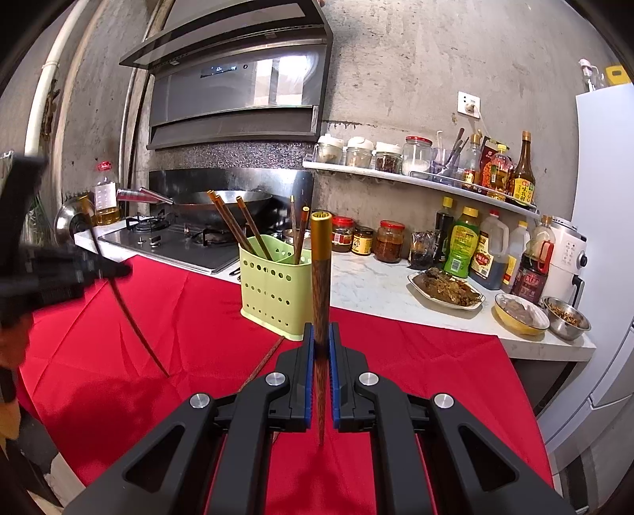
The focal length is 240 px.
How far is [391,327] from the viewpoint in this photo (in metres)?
0.447

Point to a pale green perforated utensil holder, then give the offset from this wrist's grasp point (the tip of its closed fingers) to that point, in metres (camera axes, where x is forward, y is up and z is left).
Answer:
(275, 293), offset (0.244, 0.001, 0.069)

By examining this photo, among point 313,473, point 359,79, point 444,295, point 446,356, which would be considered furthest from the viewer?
point 359,79

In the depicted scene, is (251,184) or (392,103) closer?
(392,103)

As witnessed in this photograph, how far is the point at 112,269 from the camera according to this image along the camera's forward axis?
0.160m

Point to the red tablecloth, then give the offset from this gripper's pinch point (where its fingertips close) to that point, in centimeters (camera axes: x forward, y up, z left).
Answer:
(131, 349), offset (15.8, -8.8, 30.1)

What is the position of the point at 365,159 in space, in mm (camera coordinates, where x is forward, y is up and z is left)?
(688, 343, -141)

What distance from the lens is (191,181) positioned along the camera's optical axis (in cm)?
96.8

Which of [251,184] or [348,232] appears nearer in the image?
[348,232]

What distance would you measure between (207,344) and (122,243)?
2.190 ft

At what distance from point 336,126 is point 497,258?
0.714m

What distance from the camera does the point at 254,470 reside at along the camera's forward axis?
0.037 meters

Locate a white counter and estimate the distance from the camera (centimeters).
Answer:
[377,285], 62.7 centimeters

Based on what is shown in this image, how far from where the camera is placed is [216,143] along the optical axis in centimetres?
87.5

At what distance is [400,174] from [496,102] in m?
0.532

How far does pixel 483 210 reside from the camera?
27.15 inches

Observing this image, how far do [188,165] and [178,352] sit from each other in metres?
0.963

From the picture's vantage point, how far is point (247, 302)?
1.372 ft

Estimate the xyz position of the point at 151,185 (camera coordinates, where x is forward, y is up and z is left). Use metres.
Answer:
(1.037, 0.459, 0.911)

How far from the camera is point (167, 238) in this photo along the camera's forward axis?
74.8 centimetres
